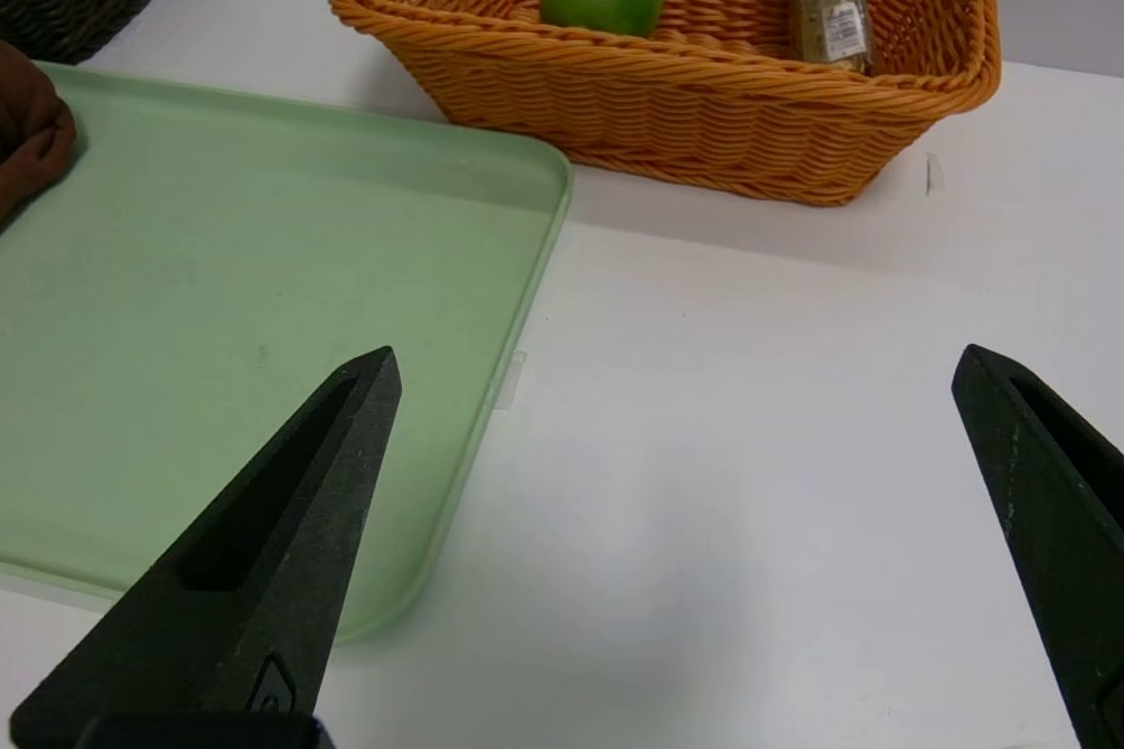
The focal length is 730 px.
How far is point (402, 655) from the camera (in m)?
0.24
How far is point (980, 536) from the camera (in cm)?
27.4
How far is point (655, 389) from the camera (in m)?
0.31
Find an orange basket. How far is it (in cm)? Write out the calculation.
Position in the image: (696, 129)
Opposite edges: (432, 100), (989, 100)
Size in pixels = 989 − 432 = 557 px
Actual size ≈ 25.8 cm
Depth = focal length × actual size / size in pixels = 730 × 25.8 / 557 = 33.8 cm
